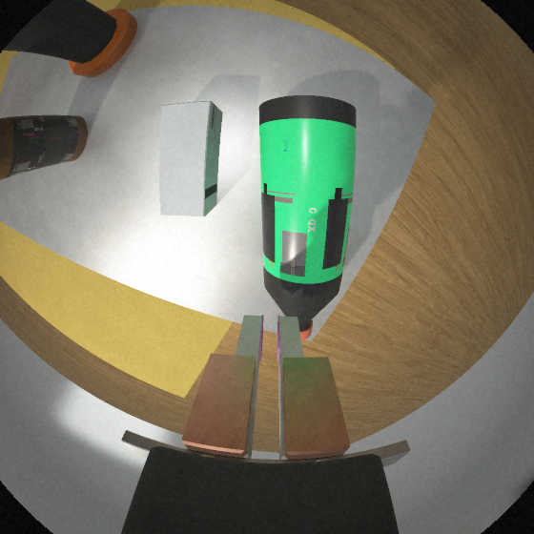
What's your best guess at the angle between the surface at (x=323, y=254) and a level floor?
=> 12 degrees
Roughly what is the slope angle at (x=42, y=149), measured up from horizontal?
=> 90 degrees
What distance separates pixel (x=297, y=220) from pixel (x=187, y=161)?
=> 3 inches
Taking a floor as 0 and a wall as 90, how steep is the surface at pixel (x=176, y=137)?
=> 0 degrees
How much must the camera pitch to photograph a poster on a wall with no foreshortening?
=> 61 degrees
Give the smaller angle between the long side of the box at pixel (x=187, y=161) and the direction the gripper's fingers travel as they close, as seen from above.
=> 85 degrees
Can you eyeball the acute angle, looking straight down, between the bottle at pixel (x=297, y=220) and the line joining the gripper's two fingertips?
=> 88 degrees
